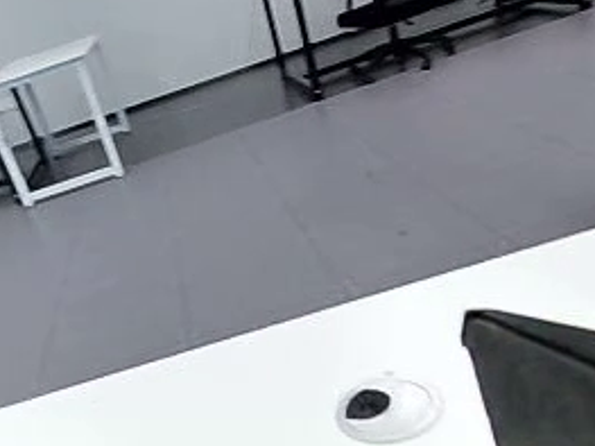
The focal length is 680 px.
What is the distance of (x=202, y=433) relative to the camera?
1.364 ft

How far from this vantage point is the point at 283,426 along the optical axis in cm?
40.9

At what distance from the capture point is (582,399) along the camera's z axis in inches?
2.99

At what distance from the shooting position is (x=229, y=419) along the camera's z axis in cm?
42.3

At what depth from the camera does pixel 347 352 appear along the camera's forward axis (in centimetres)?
47.0

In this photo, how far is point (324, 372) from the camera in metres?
0.45

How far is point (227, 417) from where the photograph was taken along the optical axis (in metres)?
0.42

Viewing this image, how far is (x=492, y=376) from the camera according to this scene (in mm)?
95

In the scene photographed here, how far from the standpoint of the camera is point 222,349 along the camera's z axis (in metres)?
0.50
